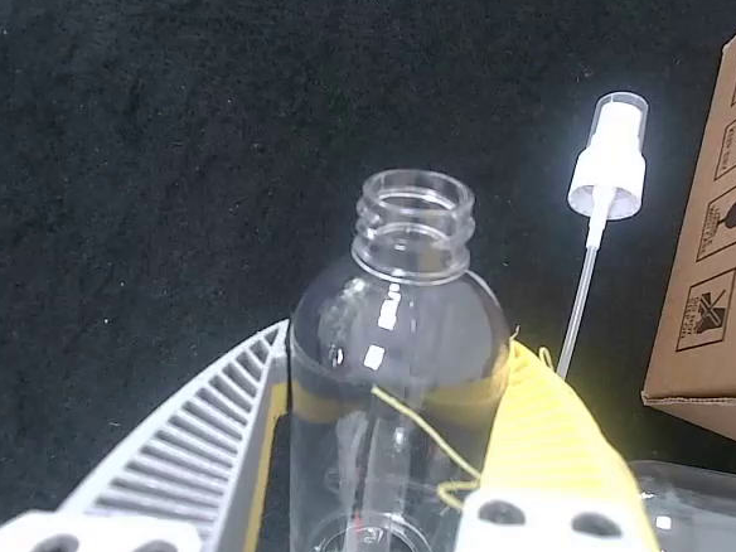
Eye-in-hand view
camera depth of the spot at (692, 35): 22.8 cm
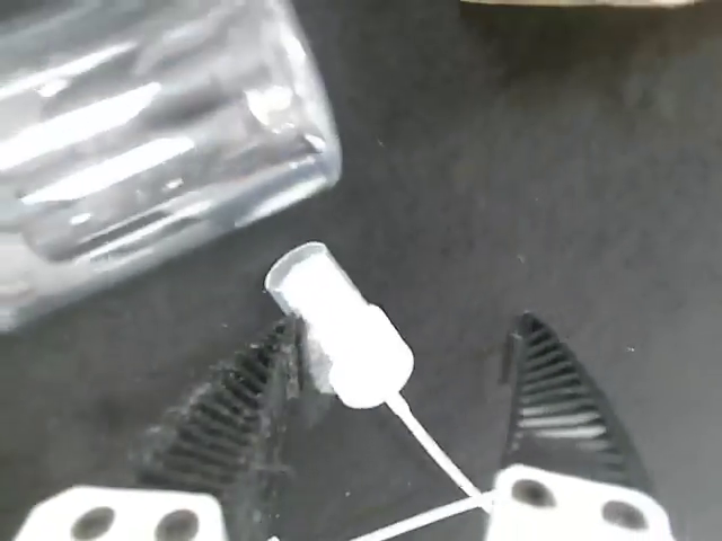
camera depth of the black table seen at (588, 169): 15.6 cm
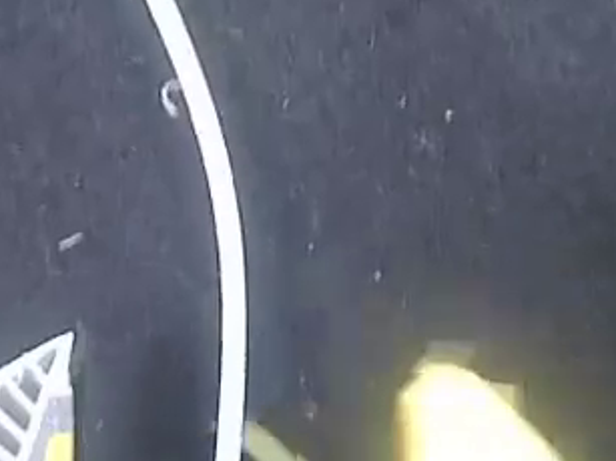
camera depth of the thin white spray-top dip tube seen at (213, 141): 14.2 cm
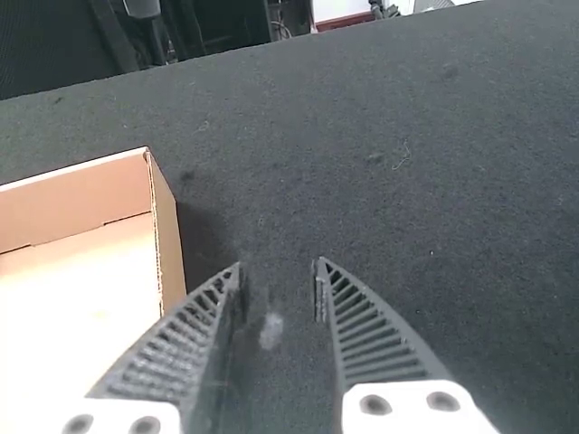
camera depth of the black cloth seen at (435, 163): 25.9 cm
